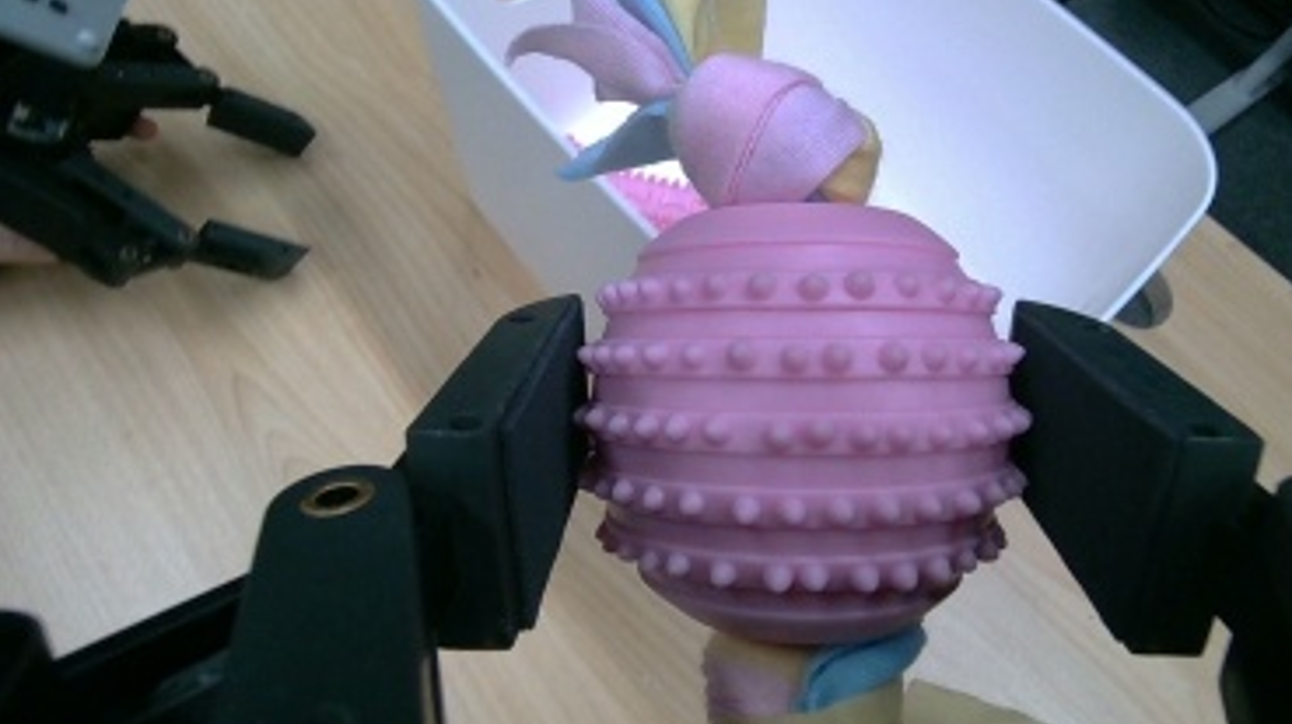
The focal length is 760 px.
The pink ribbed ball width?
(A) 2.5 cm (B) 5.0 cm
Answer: B
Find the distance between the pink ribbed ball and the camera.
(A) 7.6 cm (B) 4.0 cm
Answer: A
